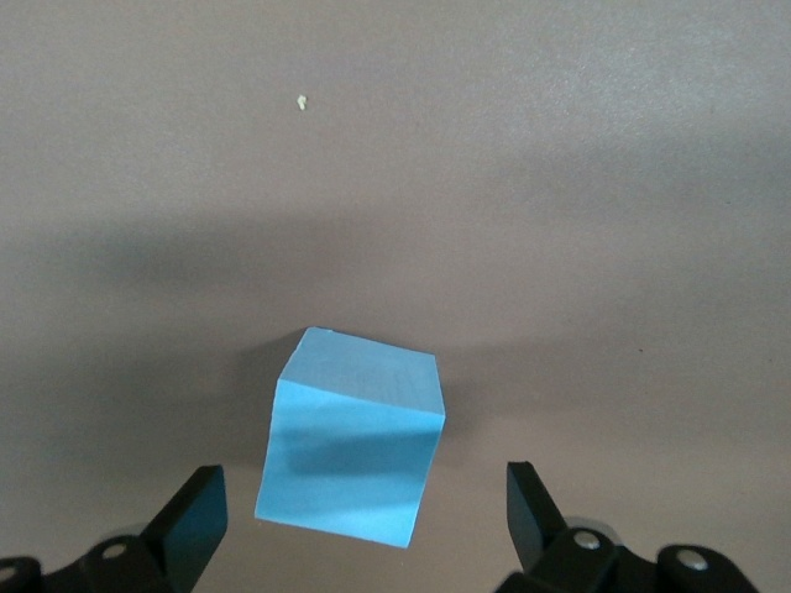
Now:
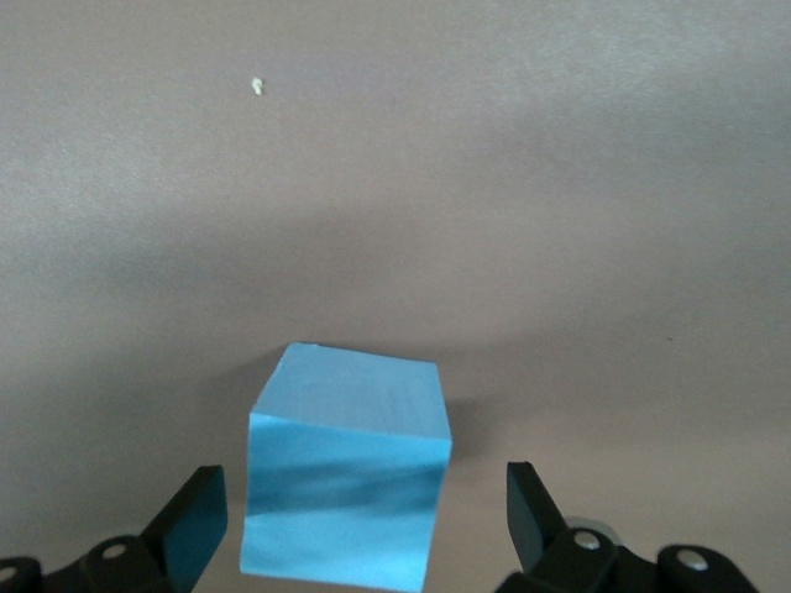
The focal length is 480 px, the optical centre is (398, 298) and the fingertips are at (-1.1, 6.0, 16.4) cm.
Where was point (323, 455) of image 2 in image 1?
[336, 420]
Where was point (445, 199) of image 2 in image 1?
[455, 212]
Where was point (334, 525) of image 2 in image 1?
[339, 481]
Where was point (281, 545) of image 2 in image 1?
[292, 496]
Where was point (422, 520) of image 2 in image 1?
[414, 483]
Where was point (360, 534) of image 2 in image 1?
[361, 490]
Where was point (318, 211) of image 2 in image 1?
[343, 214]
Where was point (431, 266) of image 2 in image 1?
[438, 269]
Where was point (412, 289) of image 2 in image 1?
[419, 288]
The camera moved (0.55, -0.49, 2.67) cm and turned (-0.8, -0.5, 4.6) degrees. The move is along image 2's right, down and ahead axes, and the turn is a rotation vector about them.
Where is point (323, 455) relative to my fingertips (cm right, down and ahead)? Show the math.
Same point in image 1: (336, 420)
Lens distortion: small
Without the rotation = (336, 420) rotated by (0.8, 0.5, -4.6) degrees = (350, 417)
Shift in y = 417 - 455 = -38 px
Pixels from centre = 417 - 298 = 119 px
Depth = (focal length × move down - pixels from centre × move ahead) / shift = (480 × (-0.49) - 119 × 2.67) / (-38) = (-235.2 - 317.73) / (-38) = -552.93 / (-38) = 14.6 cm
Right of the camera = (x - centre x) × depth / focal length = (323 - 398) × 14.6 / 480 = -2.3 cm
Down from the camera = (y - centre y) × depth / focal length = (455 - 298) × 14.6 / 480 = 4.8 cm
From the fingertips = (right, down, depth) - fingertips = (-2.3, 4.8, 14.6) - (-1.1, 6.0, 16.4) = (-1.2, -1.2, -1.8) cm
If I closed now, would that point be between the fingertips? maybe
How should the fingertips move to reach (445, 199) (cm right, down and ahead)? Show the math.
Same point in image 1: (455, 212)
Lens distortion: small
Without the rotation = (455, 212) rotated by (0.8, 0.5, -4.6) degrees = (452, 200)
Shift in x = 452 - 445 = 7 px, too small to triangulate
Estimated depth ≈ 18.1 cm
Right of the camera = (x - centre x) × depth / focal length = (445 - 398) × 18.1 / 480 = 1.8 cm
Down from the camera = (y - centre y) × depth / focal length = (199 - 298) × 18.1 / 480 = -3.7 cm
From the fingertips = (right, down, depth) - fingertips = (1.8, -3.7, 18.1) - (-1.1, 6.0, 16.4) = (2.9, -9.7, 1.7) cm
If I closed now, would that point be between the fingertips? no
